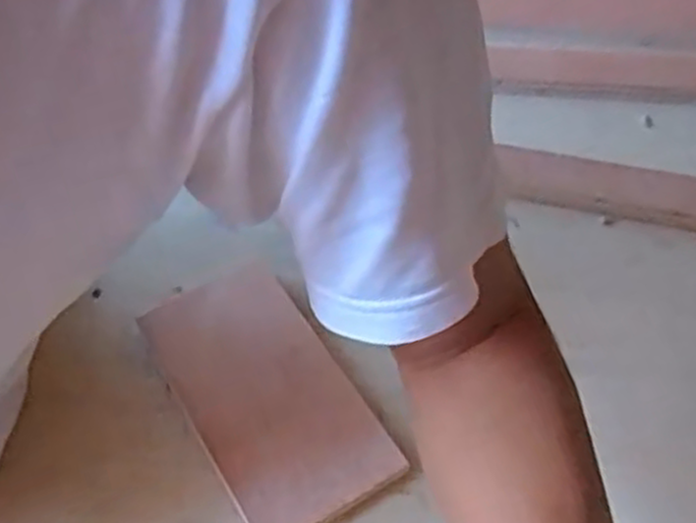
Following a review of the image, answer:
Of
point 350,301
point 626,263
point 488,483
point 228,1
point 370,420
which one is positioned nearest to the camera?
point 228,1

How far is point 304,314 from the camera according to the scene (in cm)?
52.8

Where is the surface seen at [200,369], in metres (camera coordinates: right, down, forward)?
(-0.097, 0.070, 0.507)

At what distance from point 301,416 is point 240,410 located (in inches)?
1.54

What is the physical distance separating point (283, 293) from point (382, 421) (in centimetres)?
10.9

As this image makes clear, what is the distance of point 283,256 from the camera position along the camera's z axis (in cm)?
53.5

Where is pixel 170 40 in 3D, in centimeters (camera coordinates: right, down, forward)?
(-4.8, -6.0, 20.6)

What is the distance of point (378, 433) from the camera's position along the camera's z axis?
490 mm

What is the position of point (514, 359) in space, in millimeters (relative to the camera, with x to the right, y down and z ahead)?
(72, 42, 346)

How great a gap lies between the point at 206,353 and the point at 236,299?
1.68 inches

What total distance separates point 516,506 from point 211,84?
215mm

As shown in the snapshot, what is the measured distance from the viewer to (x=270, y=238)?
1.766ft

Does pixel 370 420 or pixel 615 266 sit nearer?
pixel 370 420

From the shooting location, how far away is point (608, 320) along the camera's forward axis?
1.877 feet

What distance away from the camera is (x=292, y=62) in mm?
216

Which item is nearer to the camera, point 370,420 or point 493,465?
point 493,465

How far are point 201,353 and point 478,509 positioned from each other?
0.234 meters

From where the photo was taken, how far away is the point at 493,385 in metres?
0.346

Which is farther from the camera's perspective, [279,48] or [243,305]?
[243,305]

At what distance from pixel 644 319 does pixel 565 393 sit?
24.3 cm

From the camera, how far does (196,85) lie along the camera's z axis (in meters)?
0.218

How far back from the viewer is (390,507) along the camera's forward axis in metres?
0.484

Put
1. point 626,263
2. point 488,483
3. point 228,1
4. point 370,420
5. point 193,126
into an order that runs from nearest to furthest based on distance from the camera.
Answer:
point 228,1
point 193,126
point 488,483
point 370,420
point 626,263
